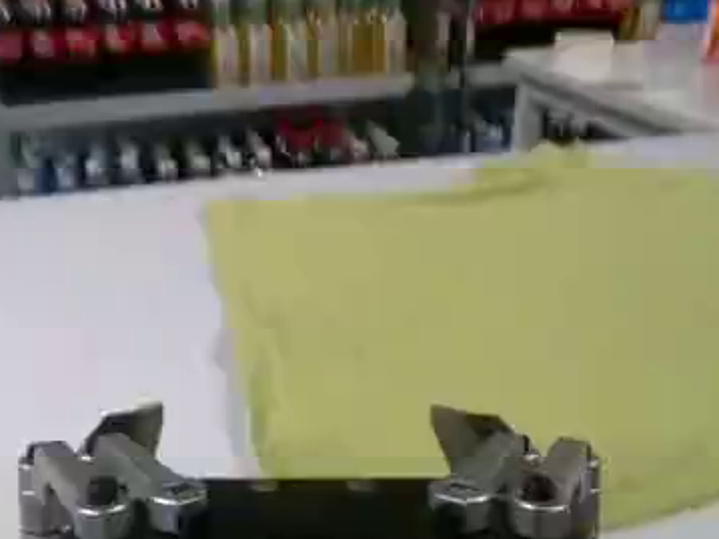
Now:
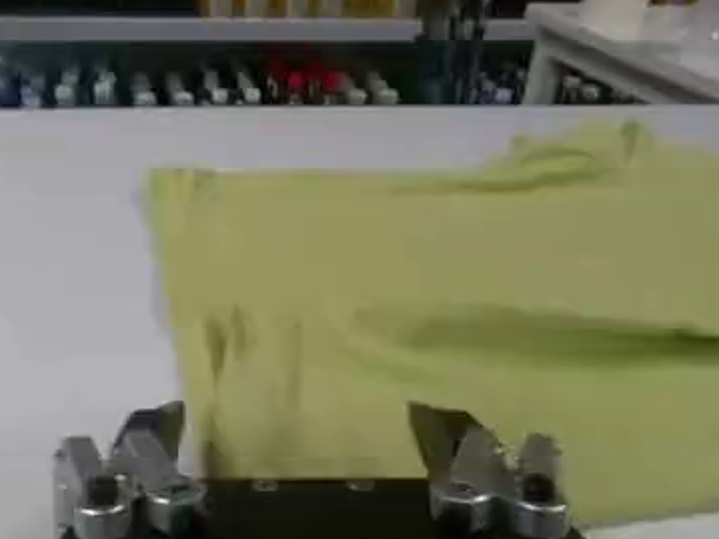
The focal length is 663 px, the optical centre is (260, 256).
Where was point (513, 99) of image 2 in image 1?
[503, 137]
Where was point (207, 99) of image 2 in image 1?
[222, 161]
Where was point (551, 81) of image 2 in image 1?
[535, 119]
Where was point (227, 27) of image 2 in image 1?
[235, 97]
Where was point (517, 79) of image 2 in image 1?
[505, 118]
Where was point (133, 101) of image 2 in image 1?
[156, 169]
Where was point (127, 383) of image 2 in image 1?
[194, 394]
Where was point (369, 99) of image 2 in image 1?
[370, 148]
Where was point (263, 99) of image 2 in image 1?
[273, 156]
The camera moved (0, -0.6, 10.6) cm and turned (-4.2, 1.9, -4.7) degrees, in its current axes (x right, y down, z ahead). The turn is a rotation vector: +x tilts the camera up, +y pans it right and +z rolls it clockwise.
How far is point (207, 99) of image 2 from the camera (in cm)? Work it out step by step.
Match in image 1: (222, 161)
Lens distortion: small
Corrected for the turn = (222, 161) rotated by (4.2, -1.9, 4.7) degrees = (209, 107)
Shift in y = 107 - 99 = 8 px, too small to triangulate
Depth by eye ≈ 133.1 cm
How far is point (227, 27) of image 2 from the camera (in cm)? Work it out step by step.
Match in image 1: (235, 97)
Lens distortion: small
Corrected for the turn = (235, 97) rotated by (4.2, -1.9, 4.7) degrees = (228, 42)
Shift in y = 42 - 27 = 15 px
Pixels from centre = 42 - 256 = -214 px
Depth = (focal length * move down - pixels from centre * move ahead) / shift = (663 * (-0.6) - (-214) * 10.6) / 15 = (-397.8 - (-2268.4)) / 15 = 1870.6 / 15 = 124.7 cm
